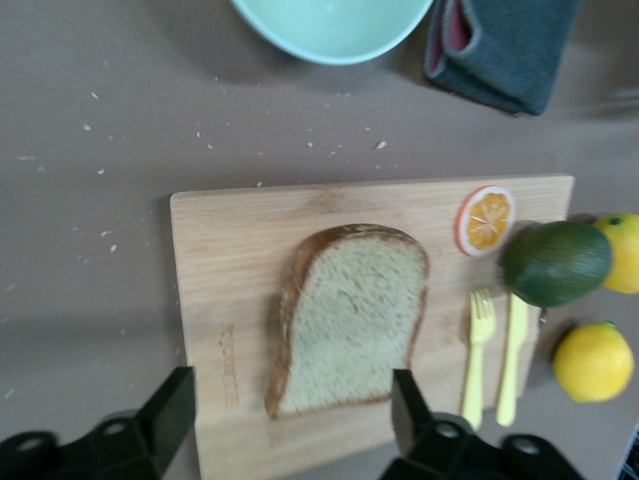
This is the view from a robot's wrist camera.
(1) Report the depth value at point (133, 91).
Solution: It's roughly 0.207 m from the lens.
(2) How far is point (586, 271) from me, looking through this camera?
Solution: 0.284 m or so.
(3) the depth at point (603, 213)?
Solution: Close to 0.388 m.
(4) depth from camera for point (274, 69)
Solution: I'd estimate 0.230 m.
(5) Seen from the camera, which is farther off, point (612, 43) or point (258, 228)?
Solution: It would be point (612, 43).
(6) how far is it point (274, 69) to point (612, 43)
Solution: Roughly 0.295 m in a straight line.
